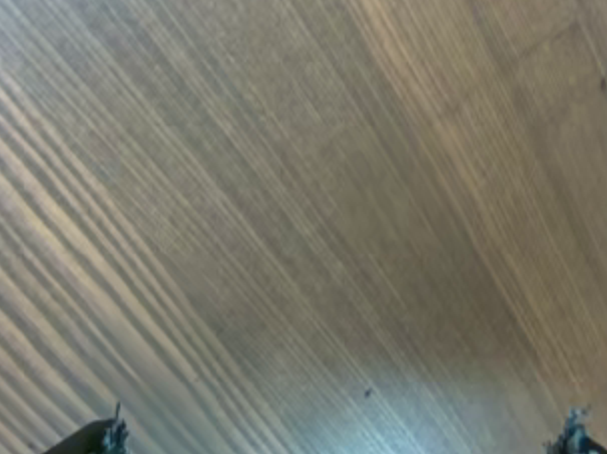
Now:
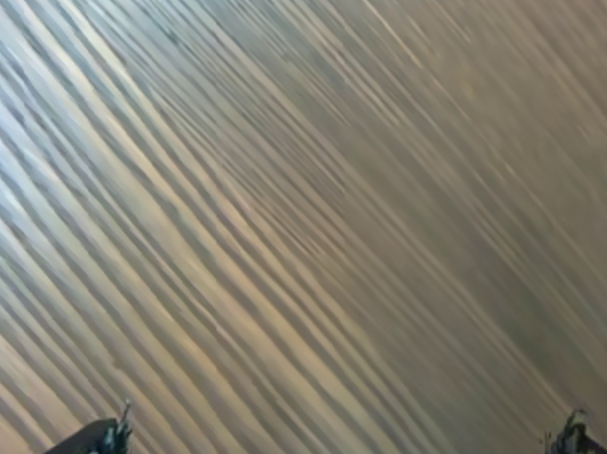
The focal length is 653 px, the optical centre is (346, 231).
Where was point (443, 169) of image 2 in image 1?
[177, 50]
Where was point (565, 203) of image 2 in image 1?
[274, 90]
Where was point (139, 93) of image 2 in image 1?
out of view
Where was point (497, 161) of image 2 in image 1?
[221, 49]
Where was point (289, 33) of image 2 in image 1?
out of view
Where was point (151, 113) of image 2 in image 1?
out of view
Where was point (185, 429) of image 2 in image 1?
out of view
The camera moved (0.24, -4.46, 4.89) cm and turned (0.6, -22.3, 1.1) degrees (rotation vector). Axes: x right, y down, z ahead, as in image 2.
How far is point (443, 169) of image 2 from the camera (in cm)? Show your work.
In image 1: (177, 50)
Lens distortion: small
Without the rotation = (177, 50) rotated by (-0.6, 22.3, -1.1) degrees = (432, 62)
Parallax in y = 62 - 169 = -107 px
Pixels from centre = 62 - 231 = -169 px
Depth = (focal length · move down - pixels from centre · move ahead) / parallax = (653 · (-4.46) - (-169) · 4.89) / (-107) = (-2912.38 - (-826.41)) / (-107) = -2085.97 / (-107) = 19.5 cm
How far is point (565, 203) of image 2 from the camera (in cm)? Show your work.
In image 1: (274, 90)
Lens distortion: small
Without the rotation = (274, 90) rotated by (-0.6, 22.3, -1.1) degrees = (530, 92)
Parallax in y = 92 - 203 = -111 px
Pixels from centre = 92 - 231 = -139 px
Depth = (focal length · move down - pixels from centre · move ahead) / parallax = (653 · (-4.46) - (-139) · 4.89) / (-111) = (-2912.38 - (-679.71)) / (-111) = -2232.67 / (-111) = 20.1 cm
